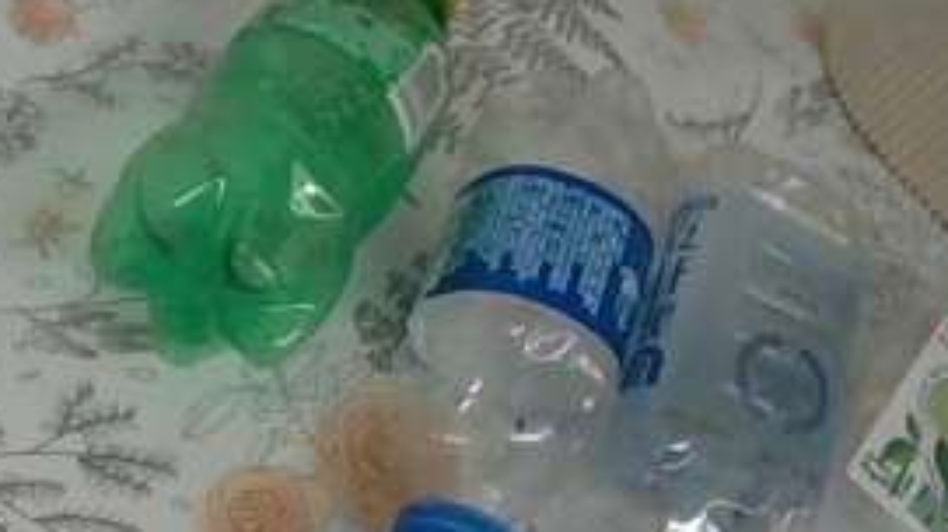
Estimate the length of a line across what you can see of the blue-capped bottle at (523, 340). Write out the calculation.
True size ≈ 5.4 cm
Opposite edges: (417, 310), (622, 369)
Size in pixels = √((622 - 417)² + (369 - 310)²) = 213 px
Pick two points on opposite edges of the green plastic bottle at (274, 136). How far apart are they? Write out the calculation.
True size ≈ 5.6 cm
Opposite edges: (199, 91), (391, 206)
Size in pixels = √((391 - 199)² + (206 - 91)²) = 224 px
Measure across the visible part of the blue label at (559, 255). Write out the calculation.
True size ≈ 5.2 cm
Opposite edges: (453, 220), (643, 283)
Size in pixels = √((643 - 453)² + (283 - 220)²) = 200 px
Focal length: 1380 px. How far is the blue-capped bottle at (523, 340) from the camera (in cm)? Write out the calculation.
Distance = focal length × true size / size in pixels = 1380 × 5.4 / 213 = 35.0 cm
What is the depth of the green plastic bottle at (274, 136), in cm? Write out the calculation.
Distance = focal length × true size / size in pixels = 1380 × 5.6 / 224 = 34.5 cm
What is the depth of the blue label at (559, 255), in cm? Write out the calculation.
Distance = focal length × true size / size in pixels = 1380 × 5.2 / 200 = 35.9 cm
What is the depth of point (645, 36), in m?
0.474
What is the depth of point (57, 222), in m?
0.375
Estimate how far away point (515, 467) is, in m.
0.348
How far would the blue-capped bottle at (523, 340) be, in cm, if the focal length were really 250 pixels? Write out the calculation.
Distance = focal length × true size / size in pixels = 250 × 5.4 / 213 = 6.3 cm
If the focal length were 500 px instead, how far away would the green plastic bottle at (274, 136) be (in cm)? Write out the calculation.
Distance = focal length × true size / size in pixels = 500 × 5.6 / 224 = 12.5 cm
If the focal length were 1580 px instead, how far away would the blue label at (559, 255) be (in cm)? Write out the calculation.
Distance = focal length × true size / size in pixels = 1580 × 5.2 / 200 = 41.1 cm
